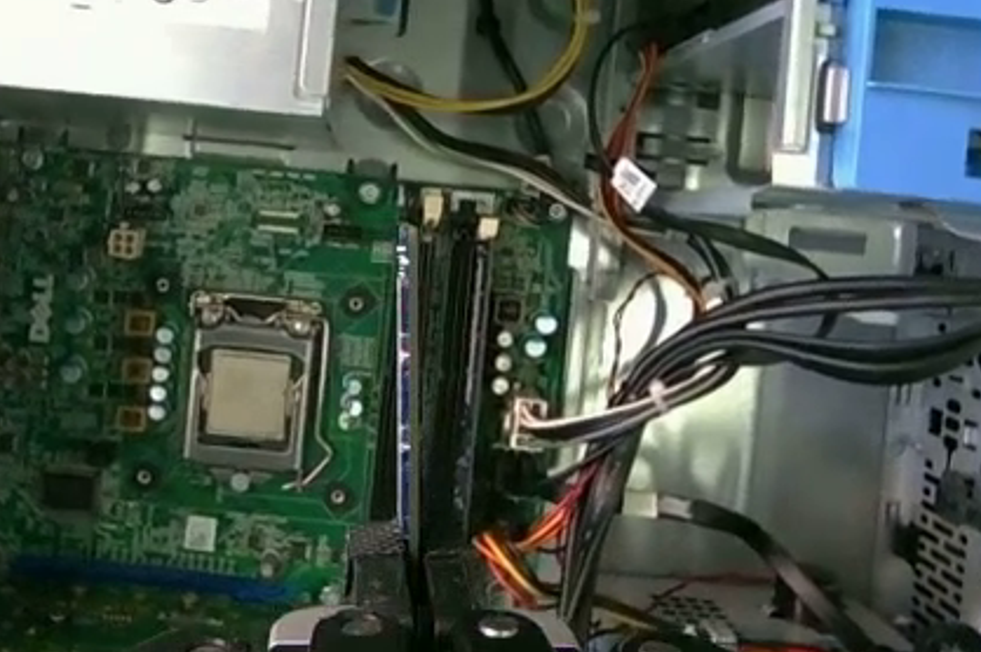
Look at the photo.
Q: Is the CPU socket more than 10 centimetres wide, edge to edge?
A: no
